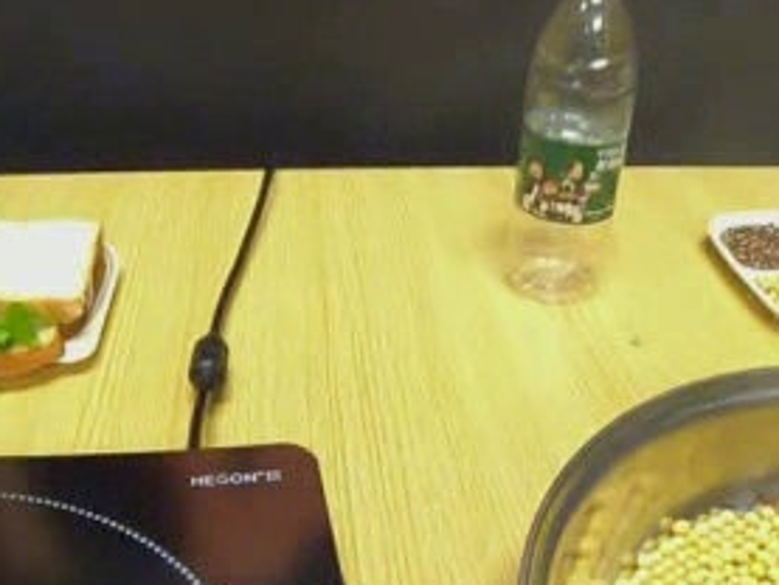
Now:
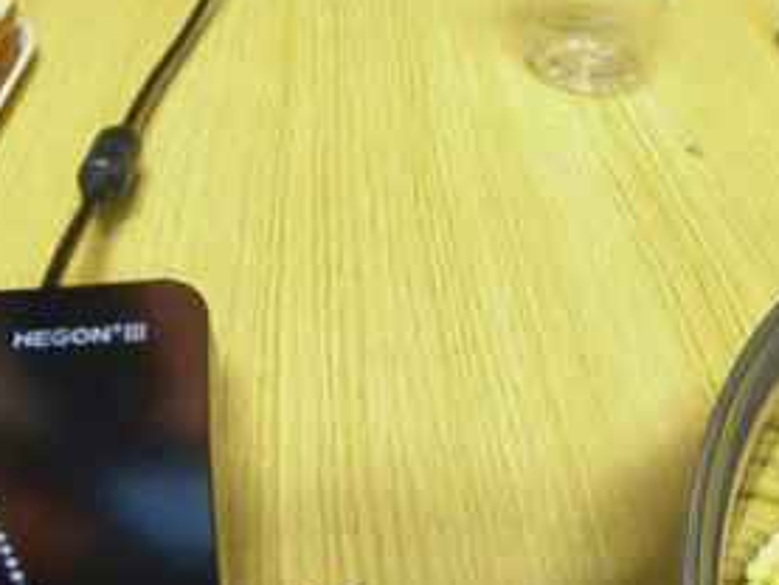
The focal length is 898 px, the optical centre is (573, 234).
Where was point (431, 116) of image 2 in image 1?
[437, 321]
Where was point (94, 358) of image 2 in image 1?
[245, 495]
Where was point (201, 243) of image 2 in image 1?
[282, 420]
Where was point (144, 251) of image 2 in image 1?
[240, 427]
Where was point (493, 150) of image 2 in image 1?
[486, 346]
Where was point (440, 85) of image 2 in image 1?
[441, 295]
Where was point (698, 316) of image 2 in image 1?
hidden
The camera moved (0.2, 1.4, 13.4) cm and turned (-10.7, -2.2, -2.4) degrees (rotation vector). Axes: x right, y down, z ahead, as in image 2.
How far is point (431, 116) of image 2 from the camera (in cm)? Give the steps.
Same point in image 1: (437, 321)
Lens distortion: too large to triangulate
Depth ≈ 37.3 cm
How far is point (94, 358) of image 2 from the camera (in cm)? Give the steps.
Same point in image 1: (245, 495)
Lens distortion: too large to triangulate
Depth ≈ 19.6 cm
